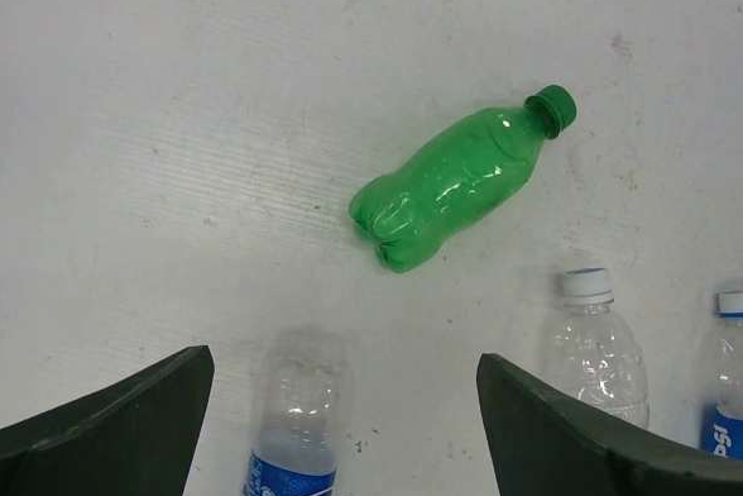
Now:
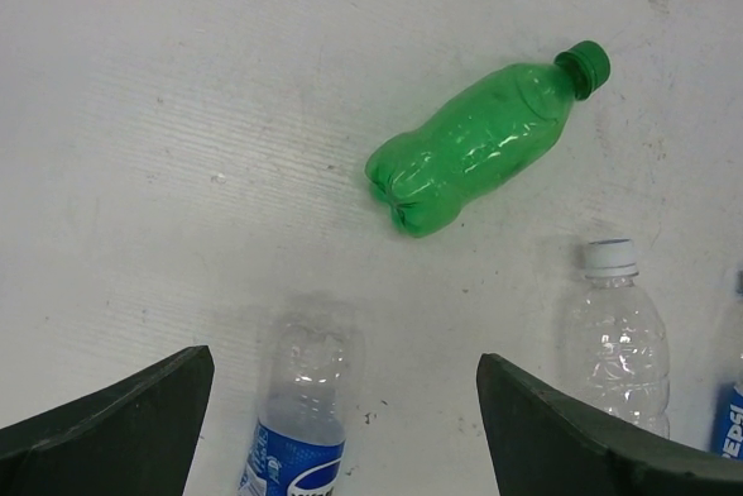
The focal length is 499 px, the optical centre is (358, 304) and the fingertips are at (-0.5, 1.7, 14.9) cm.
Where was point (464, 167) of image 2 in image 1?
[440, 206]
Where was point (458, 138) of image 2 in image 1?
[436, 178]
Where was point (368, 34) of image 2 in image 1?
[349, 84]
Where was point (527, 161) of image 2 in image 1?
[502, 197]
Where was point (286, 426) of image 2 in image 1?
[279, 457]
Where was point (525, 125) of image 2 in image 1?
[496, 166]
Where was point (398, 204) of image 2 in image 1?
[380, 242]
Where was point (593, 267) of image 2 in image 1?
[570, 295]
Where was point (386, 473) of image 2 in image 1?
out of view
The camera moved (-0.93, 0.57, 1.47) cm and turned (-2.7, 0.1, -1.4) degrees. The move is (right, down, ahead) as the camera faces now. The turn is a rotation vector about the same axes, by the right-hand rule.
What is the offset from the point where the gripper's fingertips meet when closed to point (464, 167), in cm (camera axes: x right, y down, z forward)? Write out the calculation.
Same point in image 1: (440, 206)
Lens distortion: small
Corrected for the turn = (440, 206) rotated by (2.7, -0.1, 1.4) degrees = (443, 183)
Disparity in x = 443 - 464 = -21 px
Pixels from centre = 443 - 358 = 85 px
Depth = (focal length × move right - pixels from centre × move ahead) / disparity = (499 × (-0.93) - 85 × 1.47) / (-21) = (-464.07 - 124.95) / (-21) = -589.02 / (-21) = 28.0 cm
Right of the camera = (x - centre x) × depth / focal length = (464 - 358) × 28.0 / 499 = 5.9 cm
Down from the camera = (y - centre y) × depth / focal length = (167 - 304) × 28.0 / 499 = -7.7 cm
From the fingertips = (right, down, depth) - fingertips = (5.9, -7.7, 28.0) - (-0.5, 1.7, 14.9) = (6.4, -9.4, 13.1) cm
Between the fingers? no
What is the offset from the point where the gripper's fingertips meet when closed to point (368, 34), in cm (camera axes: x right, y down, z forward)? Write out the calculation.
Same point in image 1: (349, 84)
Lens distortion: small
Corrected for the turn = (349, 84) rotated by (2.7, -0.1, 1.4) degrees = (354, 55)
Disparity in y = 55 - 34 = 21 px
Pixels from centre = 55 - 304 = -249 px
Depth = (focal length × move down - pixels from centre × move ahead) / disparity = (499 × 0.57 - (-249) × 1.47) / 21 = (284.43 - (-366.03)) / 21 = 650.46 / 21 = 31.0 cm
Right of the camera = (x - centre x) × depth / focal length = (368 - 358) × 31.0 / 499 = 0.6 cm
Down from the camera = (y - centre y) × depth / focal length = (34 - 304) × 31.0 / 499 = -16.8 cm
From the fingertips = (right, down, depth) - fingertips = (0.6, -16.8, 31.0) - (-0.5, 1.7, 14.9) = (1.1, -18.5, 16.1) cm
Between the fingers? no
